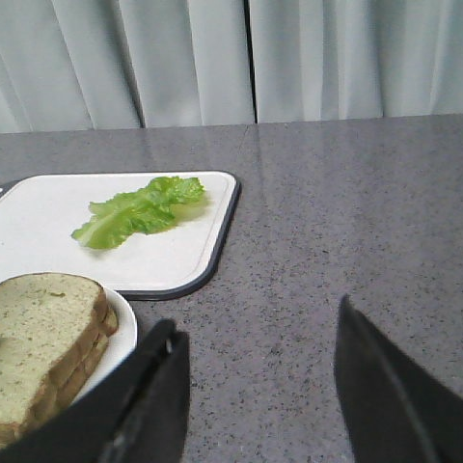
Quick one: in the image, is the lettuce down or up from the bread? up
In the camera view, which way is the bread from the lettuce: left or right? left
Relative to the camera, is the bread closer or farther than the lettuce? closer
